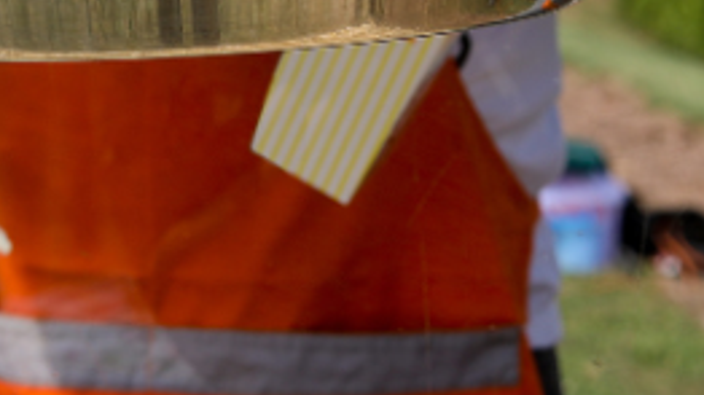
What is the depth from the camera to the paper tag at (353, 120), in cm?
106.2
